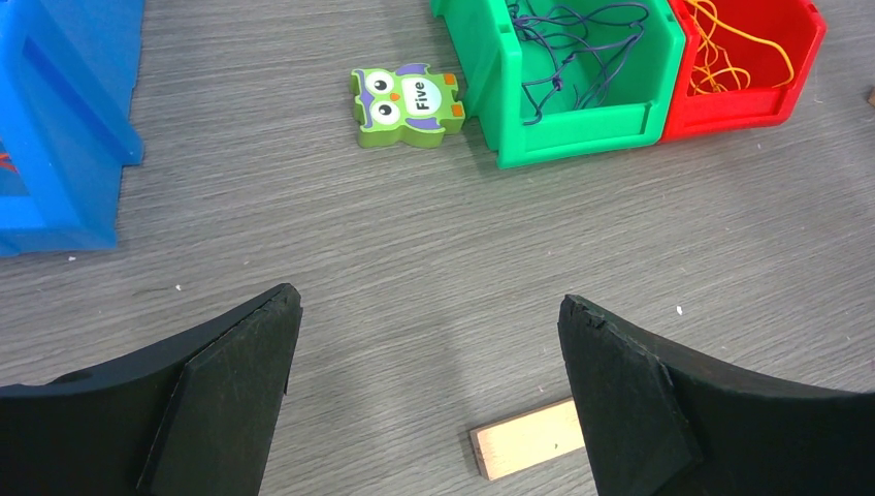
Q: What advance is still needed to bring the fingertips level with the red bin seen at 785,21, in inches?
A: Roughly 9.6in
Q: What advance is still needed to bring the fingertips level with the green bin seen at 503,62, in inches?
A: Roughly 5.9in
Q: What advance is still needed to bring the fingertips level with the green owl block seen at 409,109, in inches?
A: Roughly 6.6in
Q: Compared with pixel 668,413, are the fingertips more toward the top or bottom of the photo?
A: Top
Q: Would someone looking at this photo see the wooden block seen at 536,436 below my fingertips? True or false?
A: True
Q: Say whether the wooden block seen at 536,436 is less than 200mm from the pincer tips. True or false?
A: True
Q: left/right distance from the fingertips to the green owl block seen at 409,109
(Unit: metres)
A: Left by 0.014m
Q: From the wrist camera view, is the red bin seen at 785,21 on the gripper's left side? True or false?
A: False
